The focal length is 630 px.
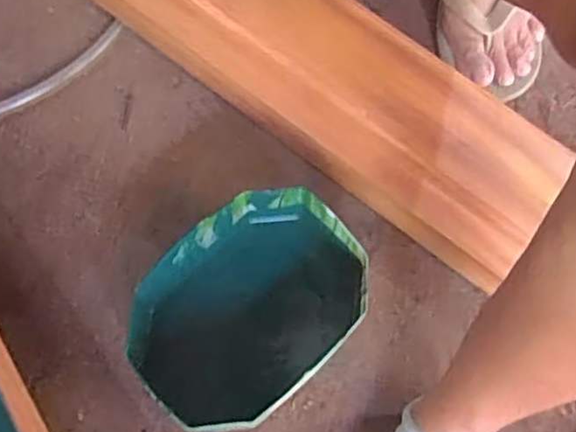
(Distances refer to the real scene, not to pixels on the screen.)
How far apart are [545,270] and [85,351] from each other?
0.385m

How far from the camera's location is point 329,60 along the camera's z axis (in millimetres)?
560

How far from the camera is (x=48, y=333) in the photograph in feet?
1.799

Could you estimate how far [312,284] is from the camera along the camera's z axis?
0.541 meters

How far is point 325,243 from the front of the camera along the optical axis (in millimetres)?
546

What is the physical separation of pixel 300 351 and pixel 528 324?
0.726 ft

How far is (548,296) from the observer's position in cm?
33.5

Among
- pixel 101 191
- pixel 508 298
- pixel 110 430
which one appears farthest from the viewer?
pixel 101 191

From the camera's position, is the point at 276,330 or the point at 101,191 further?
the point at 101,191

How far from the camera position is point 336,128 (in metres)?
0.556

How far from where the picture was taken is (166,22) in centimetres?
58.9

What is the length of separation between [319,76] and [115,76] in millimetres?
213

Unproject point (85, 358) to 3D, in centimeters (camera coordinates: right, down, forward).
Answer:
(-17.3, 12.1, 54.2)

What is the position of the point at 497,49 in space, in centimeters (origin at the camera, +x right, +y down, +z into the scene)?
(20.5, -16.3, 62.2)

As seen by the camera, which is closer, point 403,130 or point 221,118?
point 403,130

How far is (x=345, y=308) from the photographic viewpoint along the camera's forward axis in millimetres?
533

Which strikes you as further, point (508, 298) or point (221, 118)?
point (221, 118)

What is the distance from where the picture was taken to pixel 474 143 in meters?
0.552

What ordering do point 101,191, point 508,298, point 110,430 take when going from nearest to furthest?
point 508,298, point 110,430, point 101,191

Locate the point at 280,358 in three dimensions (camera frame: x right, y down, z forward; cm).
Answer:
(-0.7, 11.8, 52.6)

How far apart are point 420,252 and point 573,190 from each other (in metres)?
0.282

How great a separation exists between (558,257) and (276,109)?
0.998 ft

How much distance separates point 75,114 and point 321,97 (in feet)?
0.801
